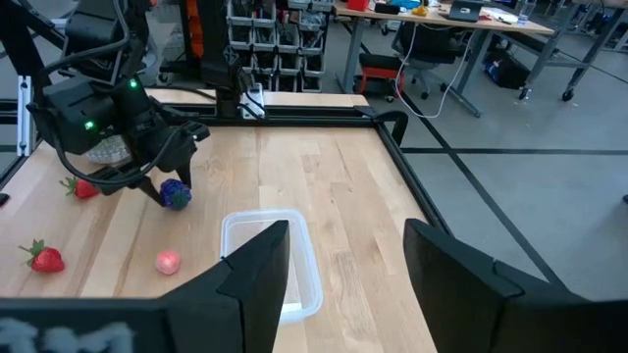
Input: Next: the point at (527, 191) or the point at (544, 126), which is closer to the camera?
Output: point at (527, 191)
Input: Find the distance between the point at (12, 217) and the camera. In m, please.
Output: 0.48
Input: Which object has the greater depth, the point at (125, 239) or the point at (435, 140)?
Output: point at (435, 140)
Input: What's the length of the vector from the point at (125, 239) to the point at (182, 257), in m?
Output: 0.09
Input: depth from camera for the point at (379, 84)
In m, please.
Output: 2.90
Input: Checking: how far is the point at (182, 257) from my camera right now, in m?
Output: 0.46
